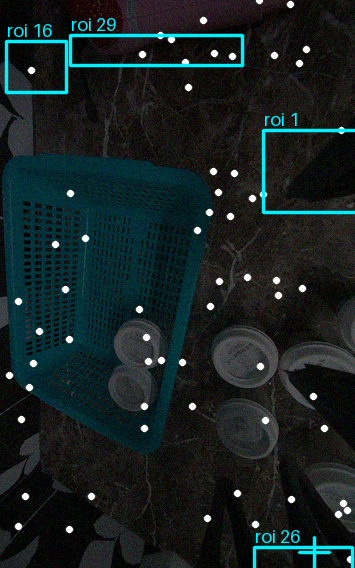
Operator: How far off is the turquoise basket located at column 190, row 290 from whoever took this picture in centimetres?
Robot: 20.0 centimeters
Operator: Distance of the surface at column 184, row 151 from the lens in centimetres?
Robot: 27.8 centimeters
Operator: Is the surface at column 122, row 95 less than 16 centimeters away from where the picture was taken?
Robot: no
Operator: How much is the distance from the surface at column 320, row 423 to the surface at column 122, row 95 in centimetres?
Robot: 54.9 centimeters
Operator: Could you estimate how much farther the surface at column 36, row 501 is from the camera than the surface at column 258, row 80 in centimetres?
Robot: 32.1 centimeters
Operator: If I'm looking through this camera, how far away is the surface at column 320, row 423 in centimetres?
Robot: 28.8 centimeters
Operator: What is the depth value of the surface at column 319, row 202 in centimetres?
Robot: 23.7 centimeters
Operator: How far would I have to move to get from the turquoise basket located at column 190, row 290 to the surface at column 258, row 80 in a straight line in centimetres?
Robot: 26.2 centimeters
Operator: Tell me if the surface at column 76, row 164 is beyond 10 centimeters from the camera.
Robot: yes
